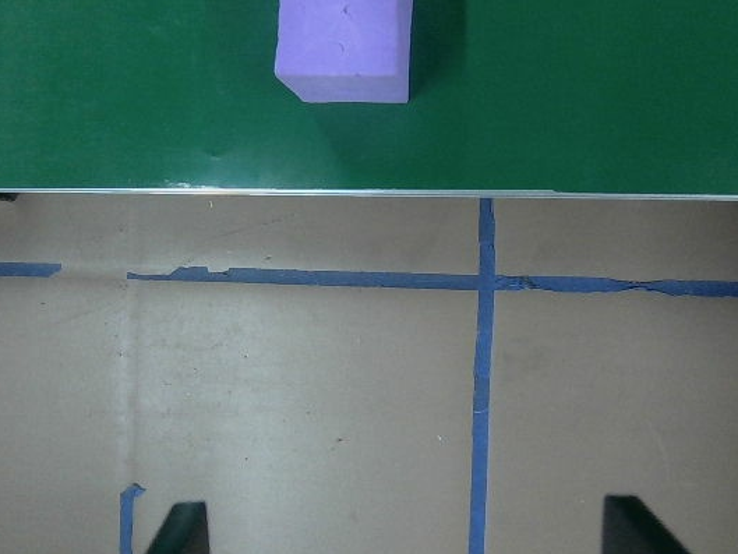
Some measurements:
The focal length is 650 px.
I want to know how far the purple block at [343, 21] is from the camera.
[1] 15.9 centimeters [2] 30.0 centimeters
2

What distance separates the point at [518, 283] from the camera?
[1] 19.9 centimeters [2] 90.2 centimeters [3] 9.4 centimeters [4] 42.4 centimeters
4

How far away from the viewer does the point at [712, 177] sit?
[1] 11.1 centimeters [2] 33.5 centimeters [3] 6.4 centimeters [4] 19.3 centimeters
2

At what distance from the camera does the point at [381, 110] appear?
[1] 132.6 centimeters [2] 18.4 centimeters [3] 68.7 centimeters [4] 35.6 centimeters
4

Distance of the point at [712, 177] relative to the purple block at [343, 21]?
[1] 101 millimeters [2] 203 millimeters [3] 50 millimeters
2

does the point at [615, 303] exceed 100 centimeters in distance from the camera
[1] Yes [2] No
2

